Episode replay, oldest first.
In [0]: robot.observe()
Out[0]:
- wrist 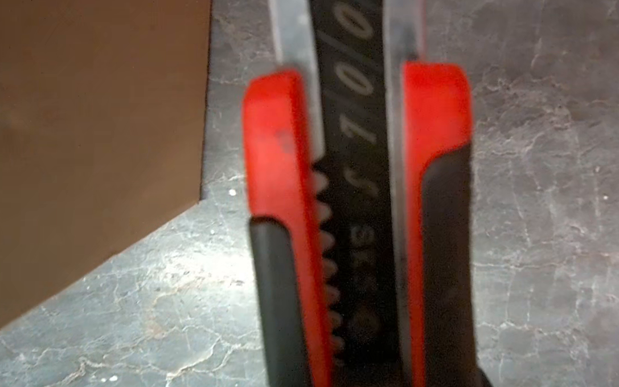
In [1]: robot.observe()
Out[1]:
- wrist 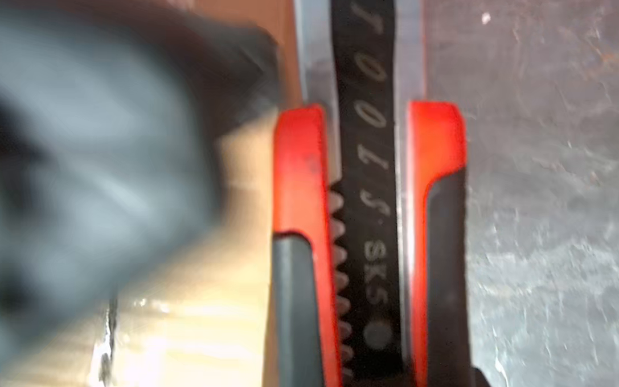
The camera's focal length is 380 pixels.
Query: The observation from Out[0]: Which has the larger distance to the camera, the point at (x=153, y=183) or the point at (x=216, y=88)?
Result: The point at (x=216, y=88).
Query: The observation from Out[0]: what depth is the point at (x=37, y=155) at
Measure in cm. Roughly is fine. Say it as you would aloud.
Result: Eleven centimetres.
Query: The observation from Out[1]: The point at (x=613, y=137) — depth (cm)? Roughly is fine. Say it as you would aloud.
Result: Twenty-four centimetres.
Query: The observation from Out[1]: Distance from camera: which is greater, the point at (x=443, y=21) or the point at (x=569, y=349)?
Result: The point at (x=443, y=21).
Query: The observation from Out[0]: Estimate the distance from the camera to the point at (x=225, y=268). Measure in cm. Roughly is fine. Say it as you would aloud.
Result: Twenty-one centimetres.
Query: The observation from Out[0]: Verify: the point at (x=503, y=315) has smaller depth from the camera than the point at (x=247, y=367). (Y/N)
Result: Y.
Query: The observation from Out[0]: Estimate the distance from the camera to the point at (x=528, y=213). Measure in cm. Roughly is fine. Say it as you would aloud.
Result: Seventeen centimetres.
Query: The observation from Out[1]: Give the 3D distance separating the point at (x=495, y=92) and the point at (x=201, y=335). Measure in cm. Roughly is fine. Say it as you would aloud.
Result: Twenty-five centimetres.
